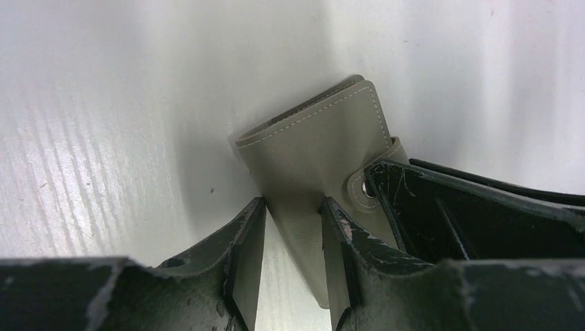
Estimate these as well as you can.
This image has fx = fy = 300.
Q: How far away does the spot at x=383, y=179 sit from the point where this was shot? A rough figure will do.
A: About 15 cm from the camera.
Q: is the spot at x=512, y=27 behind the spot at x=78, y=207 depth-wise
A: yes
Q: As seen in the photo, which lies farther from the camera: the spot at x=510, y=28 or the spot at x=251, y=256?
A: The spot at x=510, y=28 is the more distant one.
